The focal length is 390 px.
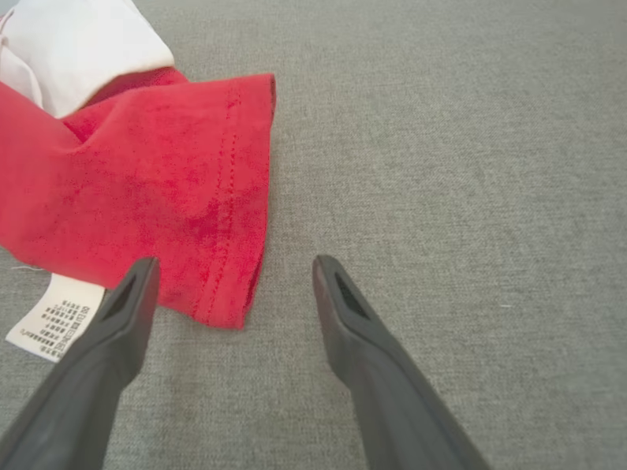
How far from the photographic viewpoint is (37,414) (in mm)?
54

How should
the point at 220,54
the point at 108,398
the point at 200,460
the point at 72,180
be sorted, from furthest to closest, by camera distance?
the point at 220,54, the point at 72,180, the point at 200,460, the point at 108,398

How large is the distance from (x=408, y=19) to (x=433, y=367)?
0.200 m

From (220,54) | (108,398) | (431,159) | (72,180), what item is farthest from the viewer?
(220,54)

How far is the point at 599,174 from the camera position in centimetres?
15.8

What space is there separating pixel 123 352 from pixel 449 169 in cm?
13.3

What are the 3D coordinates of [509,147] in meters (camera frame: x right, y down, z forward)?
(0.075, -0.034, 0.166)

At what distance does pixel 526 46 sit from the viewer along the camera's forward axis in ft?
0.695

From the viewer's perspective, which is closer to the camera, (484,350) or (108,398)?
(108,398)

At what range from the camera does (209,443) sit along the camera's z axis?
0.103 metres

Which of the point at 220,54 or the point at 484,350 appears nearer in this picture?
the point at 484,350

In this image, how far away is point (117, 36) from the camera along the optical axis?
0.169 meters

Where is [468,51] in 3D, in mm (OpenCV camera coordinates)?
(76, -91, 210)

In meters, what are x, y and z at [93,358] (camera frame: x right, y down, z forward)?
(-0.042, 0.024, 0.067)

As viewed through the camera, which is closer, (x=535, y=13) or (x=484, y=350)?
(x=484, y=350)

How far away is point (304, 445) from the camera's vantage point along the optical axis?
0.340ft

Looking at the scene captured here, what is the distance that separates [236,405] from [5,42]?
7.81 inches

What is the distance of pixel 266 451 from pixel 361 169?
0.107 meters

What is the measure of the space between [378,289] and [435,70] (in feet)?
0.402

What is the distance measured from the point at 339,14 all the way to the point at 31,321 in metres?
0.233

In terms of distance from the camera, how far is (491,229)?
14.4 centimetres

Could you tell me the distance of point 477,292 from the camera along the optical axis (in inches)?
5.17

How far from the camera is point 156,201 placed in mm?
123
